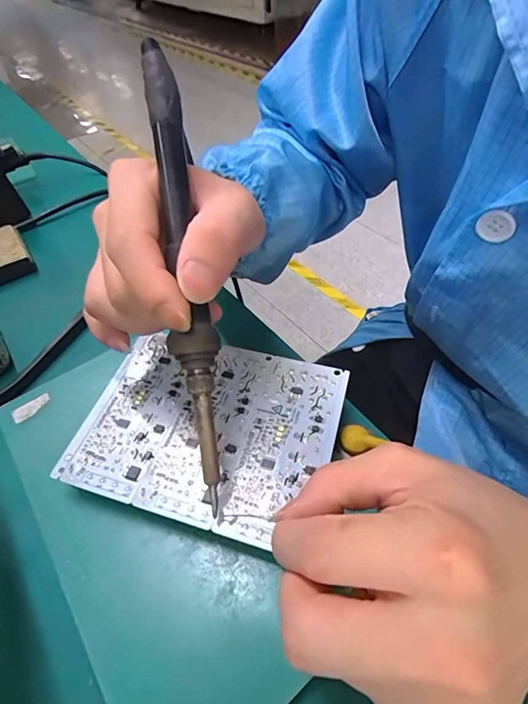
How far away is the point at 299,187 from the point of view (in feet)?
0.759

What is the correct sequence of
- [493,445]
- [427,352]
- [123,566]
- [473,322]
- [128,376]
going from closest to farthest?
1. [123,566]
2. [128,376]
3. [473,322]
4. [493,445]
5. [427,352]

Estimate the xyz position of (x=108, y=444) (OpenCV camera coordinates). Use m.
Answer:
(-0.084, 0.050, 0.212)

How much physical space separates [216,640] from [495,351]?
0.249m

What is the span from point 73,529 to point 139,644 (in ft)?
0.211

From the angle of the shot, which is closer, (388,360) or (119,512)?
(119,512)

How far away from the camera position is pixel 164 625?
17.3 centimetres

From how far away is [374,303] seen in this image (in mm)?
1357

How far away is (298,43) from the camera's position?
30.4cm

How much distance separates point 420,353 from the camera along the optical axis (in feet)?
1.368

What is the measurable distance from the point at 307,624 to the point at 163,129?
0.630 feet

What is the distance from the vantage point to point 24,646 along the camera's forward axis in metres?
0.177

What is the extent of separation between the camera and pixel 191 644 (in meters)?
0.169

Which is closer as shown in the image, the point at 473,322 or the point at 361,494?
the point at 361,494

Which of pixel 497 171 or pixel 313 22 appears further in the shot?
pixel 313 22

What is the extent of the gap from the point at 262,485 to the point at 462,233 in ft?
0.644

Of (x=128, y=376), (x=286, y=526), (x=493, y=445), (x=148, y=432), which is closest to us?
(x=286, y=526)

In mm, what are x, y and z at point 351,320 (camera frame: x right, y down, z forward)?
(292, -104, 1311)

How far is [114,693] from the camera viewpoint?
15.7 cm

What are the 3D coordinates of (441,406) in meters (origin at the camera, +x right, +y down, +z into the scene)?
(0.168, 0.052, 0.373)

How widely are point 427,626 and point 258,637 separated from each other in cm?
9.2

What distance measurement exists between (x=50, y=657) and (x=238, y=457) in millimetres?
119

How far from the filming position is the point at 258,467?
0.654 ft
